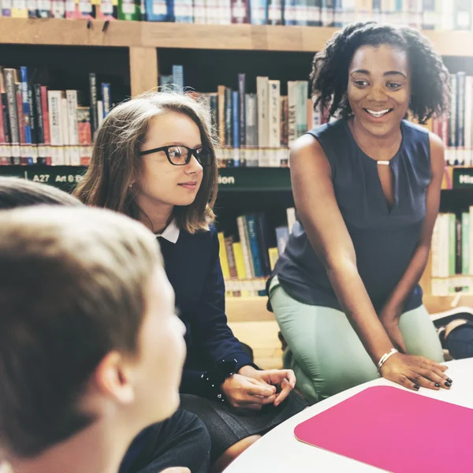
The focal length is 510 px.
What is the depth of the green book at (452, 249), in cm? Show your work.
Edges: (452, 213), (452, 276)
Actual size ≈ 28.1 cm
Apparent size = 276 − 213 = 63 px
Depth = focal length × actual size / apparent size = 510 × 28.1 / 63 = 227.5 cm
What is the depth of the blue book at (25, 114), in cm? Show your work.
Edges: (25, 66), (27, 163)
Actual size ≈ 37.1 cm
Apparent size = √((27 − 25)² + (163 − 66)²) = 97 px
Depth = focal length × actual size / apparent size = 510 × 37.1 / 97 = 195.1 cm
